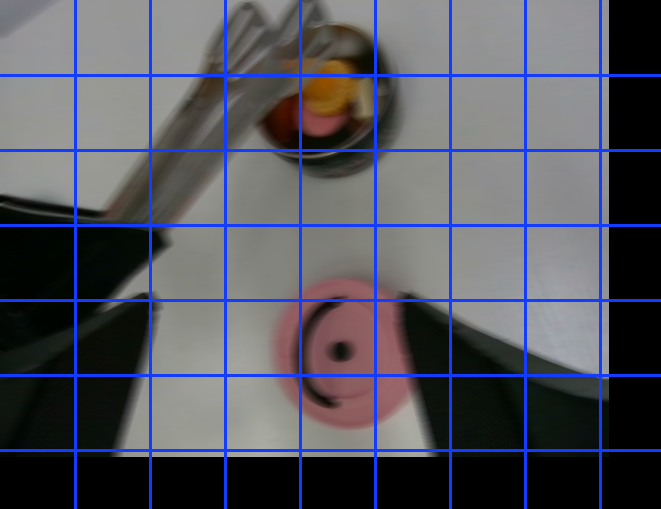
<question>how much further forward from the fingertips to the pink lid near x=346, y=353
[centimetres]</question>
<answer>6.5</answer>
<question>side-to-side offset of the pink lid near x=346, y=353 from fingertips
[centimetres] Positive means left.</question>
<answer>-5.6</answer>
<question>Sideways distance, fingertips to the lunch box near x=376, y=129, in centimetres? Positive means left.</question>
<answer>-7.8</answer>
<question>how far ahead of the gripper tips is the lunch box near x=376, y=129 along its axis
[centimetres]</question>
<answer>19.5</answer>
